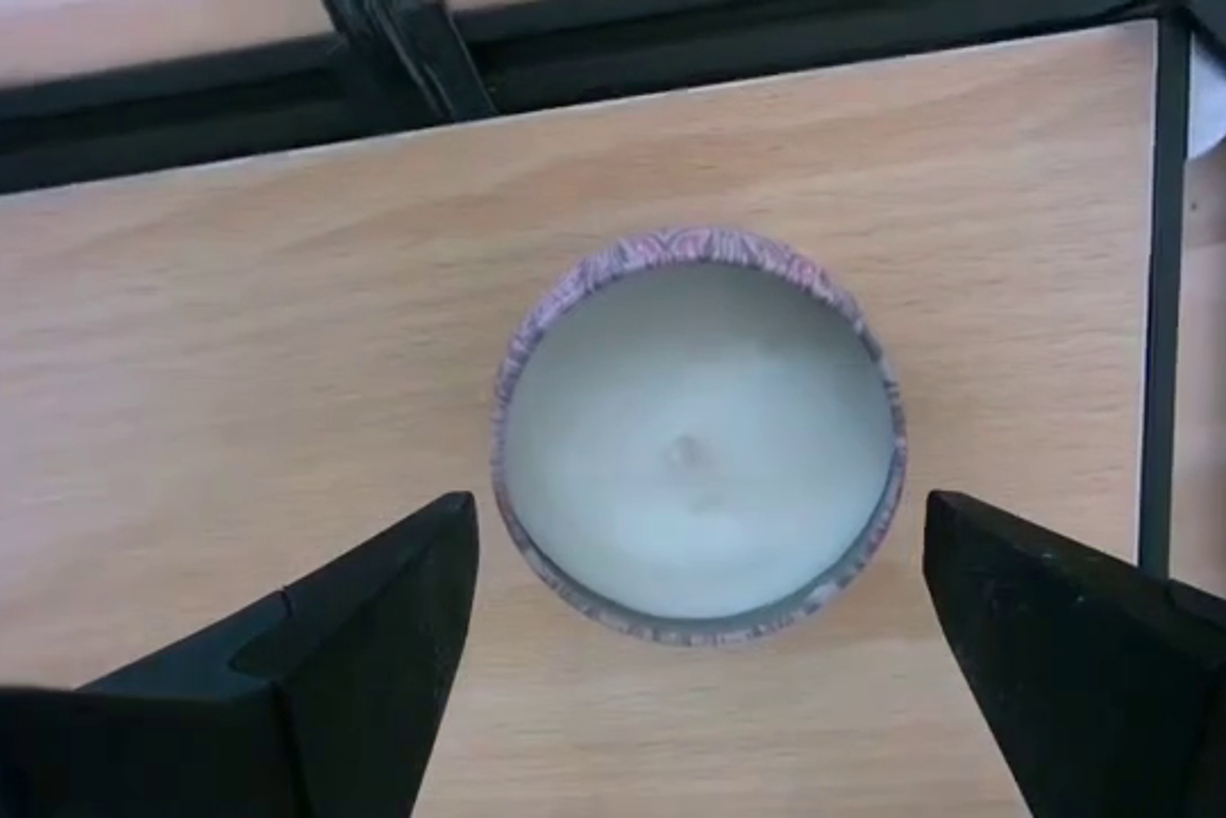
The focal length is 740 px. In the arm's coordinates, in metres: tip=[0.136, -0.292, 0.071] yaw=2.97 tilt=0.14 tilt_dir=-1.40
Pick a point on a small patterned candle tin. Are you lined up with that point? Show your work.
Small patterned candle tin: pixel (698, 421)
Spot straight below the gripper: (717, 511)
Offset right in the image ≈ -0.003 m
Offset up in the image ≈ 0.015 m
Image right, in the arm's axes = (cos(yaw), sin(yaw)) = (cos(2.97), sin(2.97)) = (-0.985, 0.171)
Image up, in the arm's axes = (-sin(yaw), cos(yaw)) = (-0.171, -0.985)
Move = offset right × image right + offset up × image up = -0.003 × (-0.985, 0.171) + 0.015 × (-0.171, -0.985) = (0.000, -0.015) m
Target = tip + move = (0.136, -0.292) + (0.000, -0.015) = (0.136, -0.307) m
Distance to move = √(0.000² + (-0.015)²) = 0.015 m
Lined up (within 0.02 m)? 0.015 < 0.02, so yes
